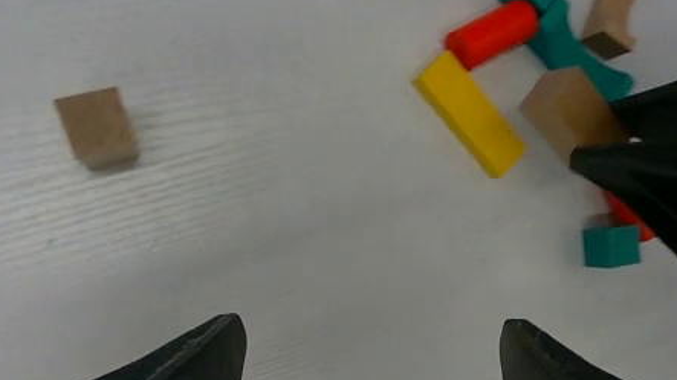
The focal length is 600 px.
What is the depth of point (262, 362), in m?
0.314
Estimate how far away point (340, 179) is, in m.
0.326
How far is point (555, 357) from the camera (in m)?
0.113
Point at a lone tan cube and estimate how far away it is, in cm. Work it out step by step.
Pixel: (98, 128)
Edges: (68, 141), (128, 119)
Size in the image = sqrt((128 - 68)^2 + (141 - 119)^2) = 64 px
Real size: about 2.4 cm
Distance from the camera = focal length * real size / size in the image = 600 * 2.4 / 64 = 22.5 cm
